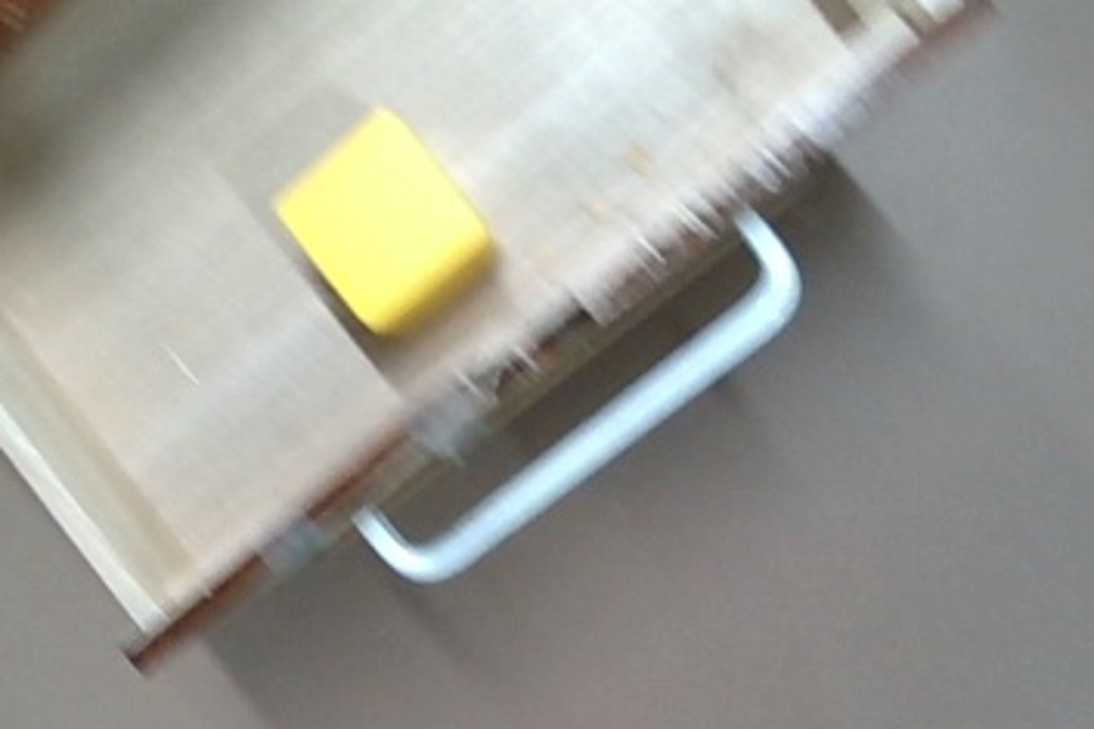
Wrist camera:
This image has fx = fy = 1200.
(1) Cropping away the lower part of the picture bit by bit, which of the handle or the block at (382, 218) is the last to remain?
Solution: the block
(2) Which side of the handle needs a block so the block at (382, 218) can't slide sideways into it, right or left, from the camera's view?
Solution: left
(3) With x growing to the right, is centre_x minus the handle's x less than zero?
Solution: yes
